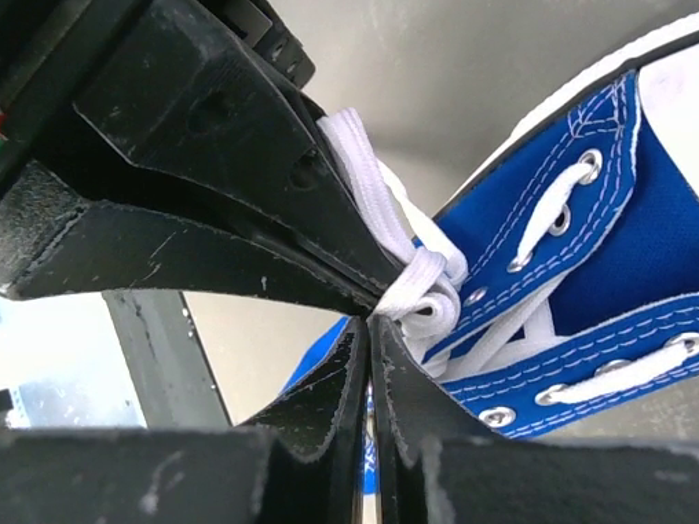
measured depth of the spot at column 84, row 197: 80 mm.
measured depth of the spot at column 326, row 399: 90 mm.
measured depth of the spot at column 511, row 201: 164 mm.
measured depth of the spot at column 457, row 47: 202 mm.
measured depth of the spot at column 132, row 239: 92 mm.
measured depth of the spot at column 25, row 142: 76 mm.
